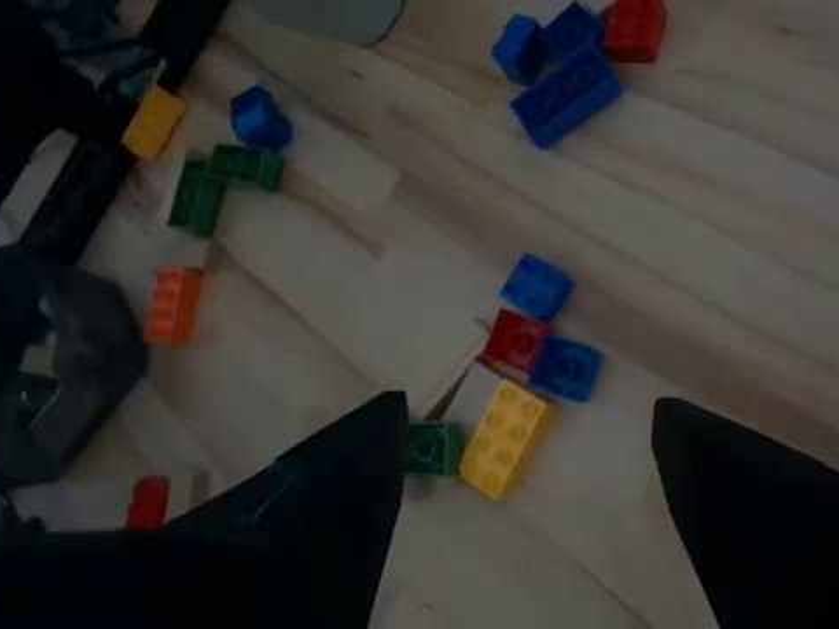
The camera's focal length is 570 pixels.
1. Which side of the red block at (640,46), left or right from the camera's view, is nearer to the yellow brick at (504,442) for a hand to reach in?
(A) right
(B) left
B
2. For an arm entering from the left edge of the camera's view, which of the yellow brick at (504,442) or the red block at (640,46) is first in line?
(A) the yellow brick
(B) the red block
A
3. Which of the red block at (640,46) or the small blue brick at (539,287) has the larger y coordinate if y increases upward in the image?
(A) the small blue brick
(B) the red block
B
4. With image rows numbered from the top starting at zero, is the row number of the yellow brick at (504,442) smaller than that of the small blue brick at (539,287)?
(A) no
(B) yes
A
